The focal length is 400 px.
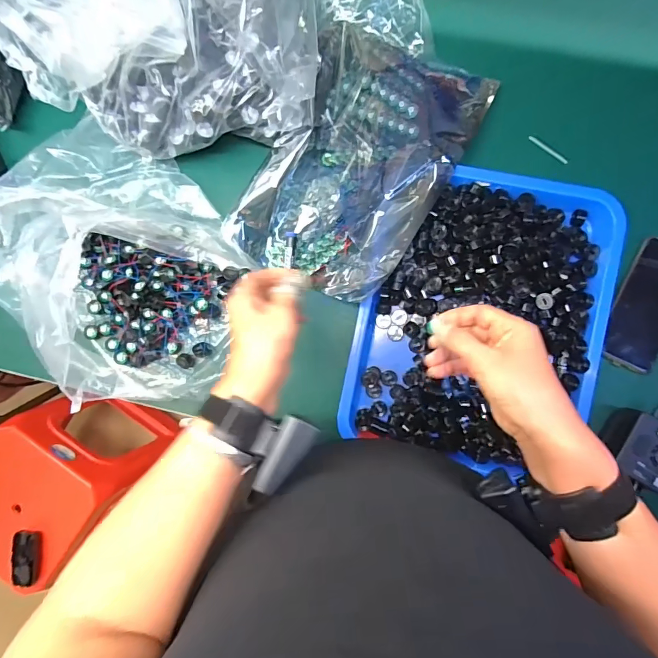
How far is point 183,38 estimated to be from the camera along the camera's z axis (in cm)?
41.8

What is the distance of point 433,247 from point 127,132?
16.36 inches

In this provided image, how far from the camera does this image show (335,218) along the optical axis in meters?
0.539

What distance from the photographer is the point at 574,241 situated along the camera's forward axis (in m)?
0.516

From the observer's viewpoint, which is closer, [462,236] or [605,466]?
[605,466]

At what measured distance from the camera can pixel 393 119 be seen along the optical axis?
497mm

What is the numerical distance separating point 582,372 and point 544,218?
0.200 m

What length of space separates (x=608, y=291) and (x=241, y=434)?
47.1 cm

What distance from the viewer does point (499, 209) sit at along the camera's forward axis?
508 millimetres

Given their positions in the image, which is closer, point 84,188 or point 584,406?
point 584,406

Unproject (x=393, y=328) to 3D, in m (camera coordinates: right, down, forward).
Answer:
(0.087, -0.001, 0.535)

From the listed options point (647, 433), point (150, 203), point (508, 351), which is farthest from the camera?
point (150, 203)

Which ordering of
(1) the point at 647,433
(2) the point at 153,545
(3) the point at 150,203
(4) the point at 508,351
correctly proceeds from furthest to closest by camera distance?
(3) the point at 150,203, (1) the point at 647,433, (4) the point at 508,351, (2) the point at 153,545

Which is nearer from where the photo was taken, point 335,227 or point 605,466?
point 605,466

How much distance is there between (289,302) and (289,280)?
0.035 m

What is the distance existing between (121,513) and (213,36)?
49.1cm

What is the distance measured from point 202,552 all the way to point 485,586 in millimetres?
193

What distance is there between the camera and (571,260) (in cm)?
51.7

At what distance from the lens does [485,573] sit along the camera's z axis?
10.69 inches

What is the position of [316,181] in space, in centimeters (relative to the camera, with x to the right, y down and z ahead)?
(-1.7, -20.2, 54.3)

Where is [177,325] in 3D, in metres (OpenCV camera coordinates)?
(-0.206, -0.005, 0.540)

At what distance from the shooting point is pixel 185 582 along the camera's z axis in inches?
10.37

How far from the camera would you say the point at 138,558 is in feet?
0.863
